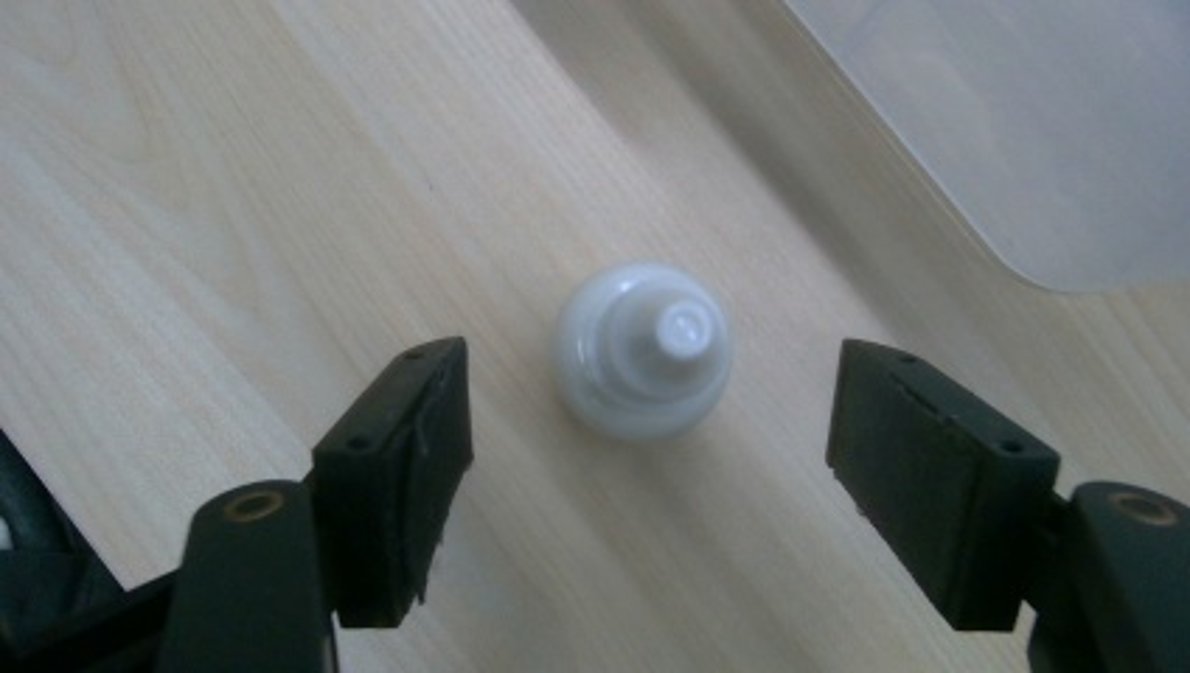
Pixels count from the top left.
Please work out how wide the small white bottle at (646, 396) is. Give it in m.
That'd be about 0.043 meters.
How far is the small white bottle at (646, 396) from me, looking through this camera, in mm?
Around 149 millimeters.
